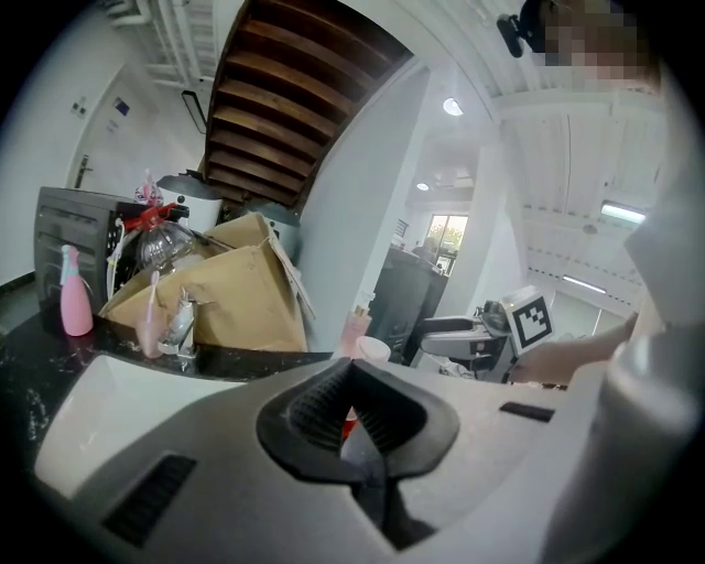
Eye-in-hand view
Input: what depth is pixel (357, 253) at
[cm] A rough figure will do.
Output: Approximately 90cm.
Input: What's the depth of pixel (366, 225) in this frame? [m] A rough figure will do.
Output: About 0.89m.
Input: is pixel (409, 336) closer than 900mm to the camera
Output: no
